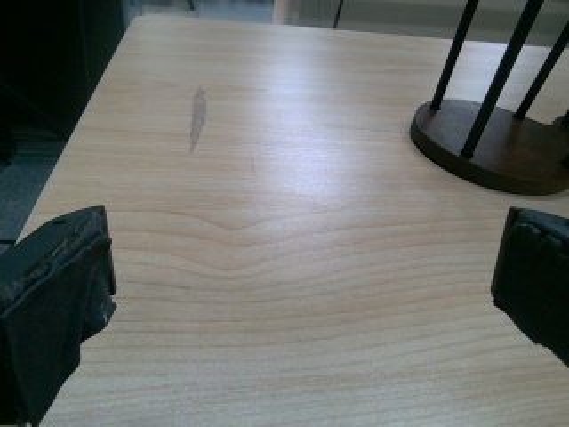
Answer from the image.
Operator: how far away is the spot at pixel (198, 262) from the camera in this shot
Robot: ~6.4 inches
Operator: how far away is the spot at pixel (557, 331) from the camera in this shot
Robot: ~2.9 inches
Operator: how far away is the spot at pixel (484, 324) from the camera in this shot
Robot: ~6.3 inches
